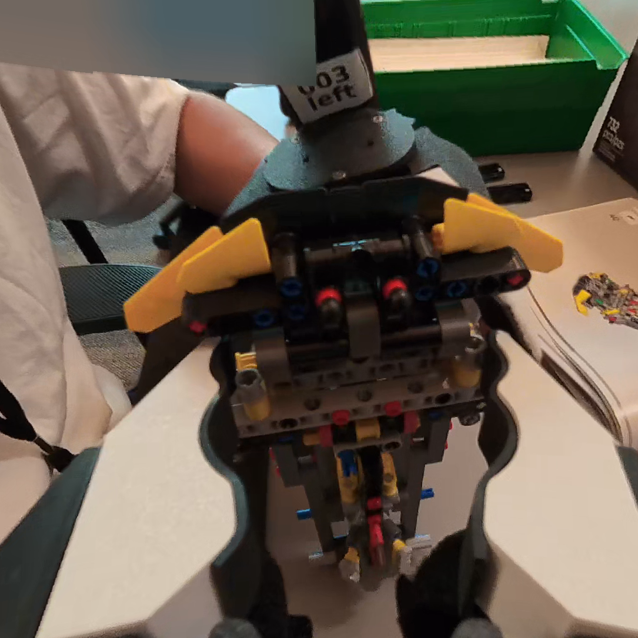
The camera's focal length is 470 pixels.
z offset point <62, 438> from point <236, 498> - 245 mm
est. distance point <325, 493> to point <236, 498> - 123 mm
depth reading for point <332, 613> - 255 mm
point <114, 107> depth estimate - 394 mm
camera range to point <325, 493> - 190 mm
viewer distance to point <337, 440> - 148 mm
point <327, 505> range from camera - 200 mm
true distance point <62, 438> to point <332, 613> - 208 mm
